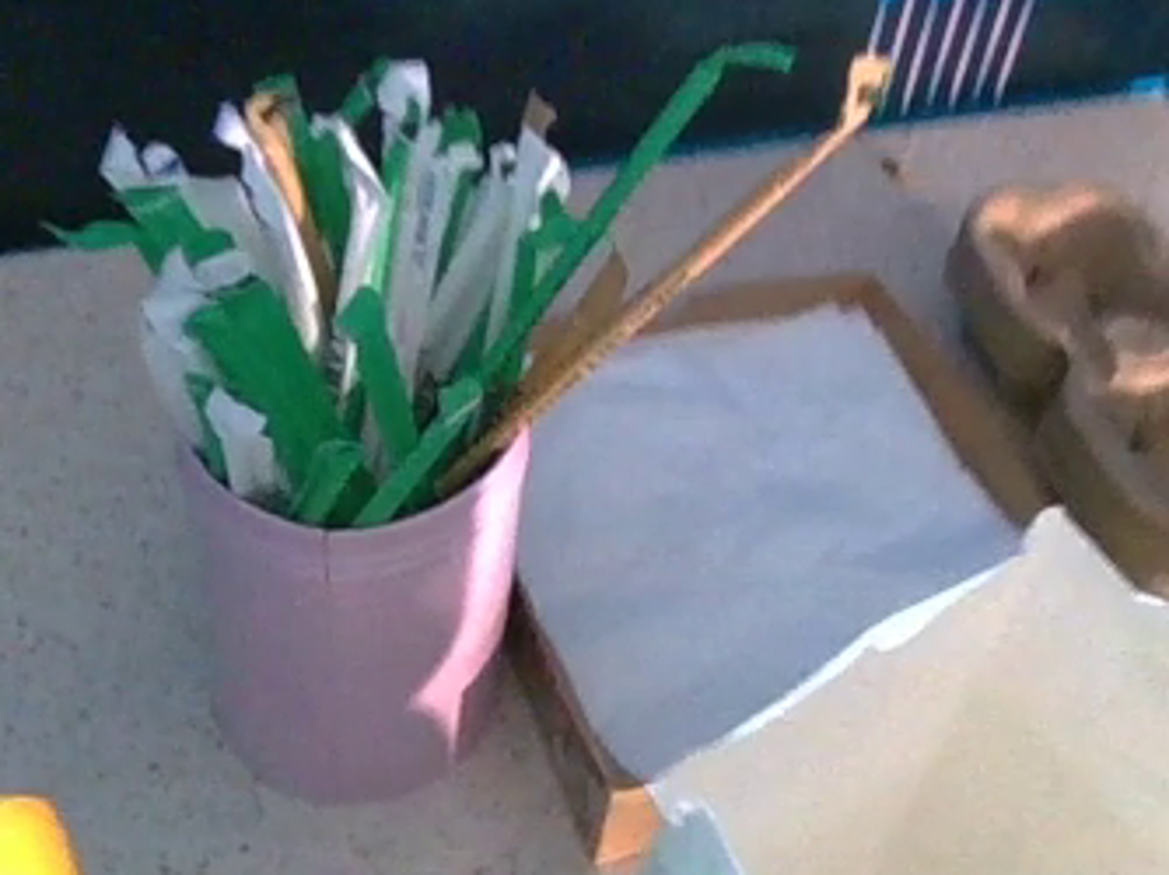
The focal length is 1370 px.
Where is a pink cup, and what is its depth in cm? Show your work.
Location: (358, 635)
Endpoints: (214, 632), (504, 614)
Size in the image = sqrt((504 - 214)^2 + (632 - 614)^2) = 291 px
True size: about 9.0 cm
Depth = focal length * true size / size in the image = 1370 * 9.0 / 291 = 42.4 cm
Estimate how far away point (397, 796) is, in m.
0.479
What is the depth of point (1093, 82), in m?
0.929
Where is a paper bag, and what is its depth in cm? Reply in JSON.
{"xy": [1044, 838], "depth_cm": 32.6}
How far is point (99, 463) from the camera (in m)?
0.557
